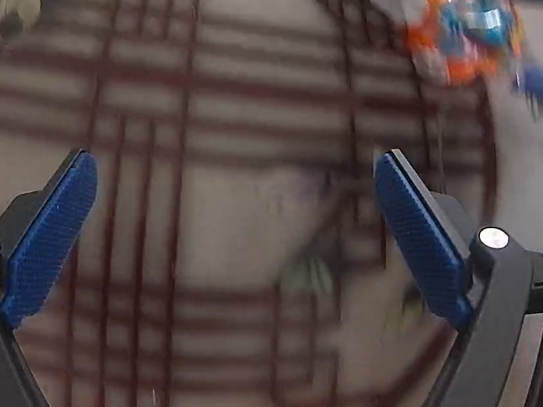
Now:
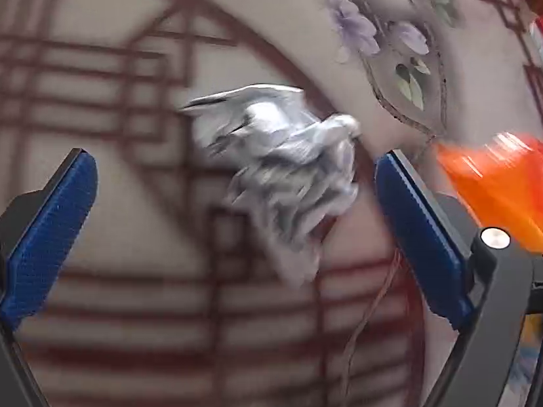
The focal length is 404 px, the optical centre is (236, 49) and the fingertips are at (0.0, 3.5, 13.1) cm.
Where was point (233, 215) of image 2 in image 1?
[356, 4]
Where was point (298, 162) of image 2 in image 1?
out of view
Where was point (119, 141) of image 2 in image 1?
out of view
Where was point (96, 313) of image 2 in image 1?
[262, 55]
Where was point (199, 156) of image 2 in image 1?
out of view
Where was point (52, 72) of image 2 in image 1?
out of view
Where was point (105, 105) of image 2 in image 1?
out of view
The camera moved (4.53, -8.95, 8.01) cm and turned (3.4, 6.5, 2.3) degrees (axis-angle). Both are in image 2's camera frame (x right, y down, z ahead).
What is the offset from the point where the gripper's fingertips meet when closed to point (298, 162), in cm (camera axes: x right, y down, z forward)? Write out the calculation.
In image 1: out of view, so can't triangulate
Depth by eye ≈ 13.0 cm
Right of the camera ≈ 2.0 cm
Down from the camera ≈ 3.8 cm
From the fingertips = (right, down, depth) - fingertips = (2.0, 3.8, 13.0) - (0.0, 3.5, 13.1) = (2.0, 0.3, -0.1) cm
Between the fingers? maybe
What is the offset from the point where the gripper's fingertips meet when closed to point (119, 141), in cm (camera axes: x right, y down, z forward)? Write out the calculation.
In image 1: out of view, so can't triangulate
Depth by eye ≈ 17.1 cm
Right of the camera ≈ -5.2 cm
Down from the camera ≈ 4.1 cm
From the fingertips = (right, down, depth) - fingertips = (-5.2, 4.1, 17.1) - (0.0, 3.5, 13.1) = (-5.2, 0.6, 4.0) cm
Between the fingers? no
